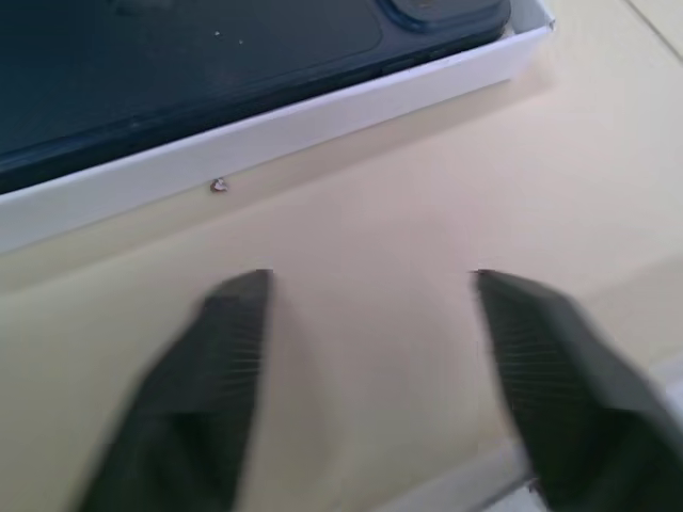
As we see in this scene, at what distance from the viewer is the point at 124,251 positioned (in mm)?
107

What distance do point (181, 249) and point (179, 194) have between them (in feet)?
0.051

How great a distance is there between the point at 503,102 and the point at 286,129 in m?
0.077

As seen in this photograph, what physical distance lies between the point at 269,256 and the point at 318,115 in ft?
0.130

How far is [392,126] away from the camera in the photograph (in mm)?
131

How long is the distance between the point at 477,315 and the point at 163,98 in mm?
91

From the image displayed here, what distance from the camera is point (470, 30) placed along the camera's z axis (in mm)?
123

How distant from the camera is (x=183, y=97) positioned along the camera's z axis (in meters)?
0.099

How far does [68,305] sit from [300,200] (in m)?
0.063

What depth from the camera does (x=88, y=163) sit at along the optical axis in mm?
95

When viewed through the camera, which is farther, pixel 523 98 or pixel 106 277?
pixel 523 98

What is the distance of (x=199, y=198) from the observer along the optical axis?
0.376ft

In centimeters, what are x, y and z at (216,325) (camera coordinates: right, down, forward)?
(-2.1, 1.2, 7.3)

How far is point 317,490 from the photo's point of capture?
88 millimetres

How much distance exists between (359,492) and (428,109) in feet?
0.362

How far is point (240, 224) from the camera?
11.4 cm

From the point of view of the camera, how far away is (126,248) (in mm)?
107

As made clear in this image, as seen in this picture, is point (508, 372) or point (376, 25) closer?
point (508, 372)

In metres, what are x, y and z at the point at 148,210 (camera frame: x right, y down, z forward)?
(-0.049, -0.012, 0.111)

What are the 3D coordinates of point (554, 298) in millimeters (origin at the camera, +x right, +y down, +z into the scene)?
(41, 8, 79)
